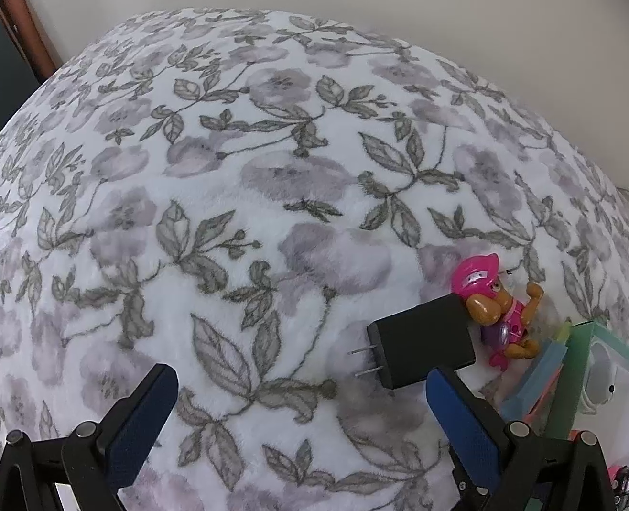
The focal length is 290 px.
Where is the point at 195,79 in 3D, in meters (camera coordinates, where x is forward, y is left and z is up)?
(0.259, 0.125, 0.196)

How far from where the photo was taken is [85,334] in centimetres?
15.5

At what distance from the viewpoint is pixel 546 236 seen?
20.2 centimetres

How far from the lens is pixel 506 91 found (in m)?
0.287

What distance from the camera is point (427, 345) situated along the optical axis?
14.0cm

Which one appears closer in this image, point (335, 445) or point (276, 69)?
point (335, 445)

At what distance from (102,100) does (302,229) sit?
0.316 m

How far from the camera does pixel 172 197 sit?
0.196 metres

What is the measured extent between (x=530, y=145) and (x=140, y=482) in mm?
462

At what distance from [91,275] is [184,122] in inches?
6.12

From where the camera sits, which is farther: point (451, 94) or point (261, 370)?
point (451, 94)

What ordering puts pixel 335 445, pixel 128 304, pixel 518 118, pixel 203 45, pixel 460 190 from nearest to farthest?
pixel 335 445 < pixel 128 304 < pixel 460 190 < pixel 518 118 < pixel 203 45

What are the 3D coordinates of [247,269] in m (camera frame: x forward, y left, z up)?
(0.179, 0.042, -0.008)

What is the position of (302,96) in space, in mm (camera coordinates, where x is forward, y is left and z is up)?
(245, 9, 149)

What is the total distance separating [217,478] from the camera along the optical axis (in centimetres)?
12.9

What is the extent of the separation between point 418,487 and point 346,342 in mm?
108

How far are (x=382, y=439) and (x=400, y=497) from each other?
0.149ft

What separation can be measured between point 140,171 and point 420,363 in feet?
0.811

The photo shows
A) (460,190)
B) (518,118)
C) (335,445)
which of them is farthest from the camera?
(518,118)

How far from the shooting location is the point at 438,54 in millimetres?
301

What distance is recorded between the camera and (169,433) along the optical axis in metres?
0.138

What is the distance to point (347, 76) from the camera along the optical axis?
261 mm

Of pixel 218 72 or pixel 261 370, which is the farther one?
pixel 218 72
